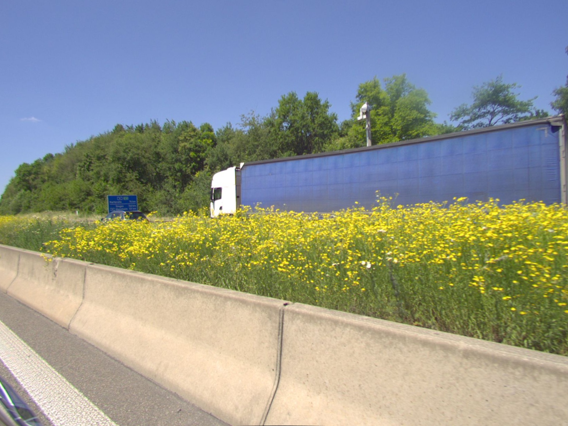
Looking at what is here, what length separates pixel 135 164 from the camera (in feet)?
230

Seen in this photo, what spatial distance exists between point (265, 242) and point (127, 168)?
236 ft

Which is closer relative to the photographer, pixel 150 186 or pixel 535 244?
pixel 535 244

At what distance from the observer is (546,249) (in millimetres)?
1936

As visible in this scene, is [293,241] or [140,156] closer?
[293,241]

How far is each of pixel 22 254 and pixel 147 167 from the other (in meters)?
70.3

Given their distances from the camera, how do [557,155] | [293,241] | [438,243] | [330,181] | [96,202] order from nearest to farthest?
[438,243] → [293,241] → [557,155] → [330,181] → [96,202]

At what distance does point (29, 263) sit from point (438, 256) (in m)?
6.92

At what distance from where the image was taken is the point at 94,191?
7774 cm

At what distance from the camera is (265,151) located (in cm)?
5139

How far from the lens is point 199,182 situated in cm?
5745

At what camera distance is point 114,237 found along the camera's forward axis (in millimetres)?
5023

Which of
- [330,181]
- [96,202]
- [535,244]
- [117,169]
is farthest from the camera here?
[96,202]

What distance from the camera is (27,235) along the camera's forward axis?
27.1 feet

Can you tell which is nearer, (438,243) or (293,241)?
(438,243)

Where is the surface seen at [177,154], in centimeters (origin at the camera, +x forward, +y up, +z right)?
(6473, 1040, -1944)

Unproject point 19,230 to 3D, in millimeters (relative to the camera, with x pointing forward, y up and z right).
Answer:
(8930, -421, -6678)

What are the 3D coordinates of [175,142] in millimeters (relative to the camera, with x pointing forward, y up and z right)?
(63084, 12269, -19403)

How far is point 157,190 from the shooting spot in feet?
218

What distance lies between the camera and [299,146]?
52300 mm

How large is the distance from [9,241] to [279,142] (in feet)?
139

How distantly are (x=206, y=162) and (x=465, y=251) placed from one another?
60.2m

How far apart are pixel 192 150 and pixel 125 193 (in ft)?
58.8
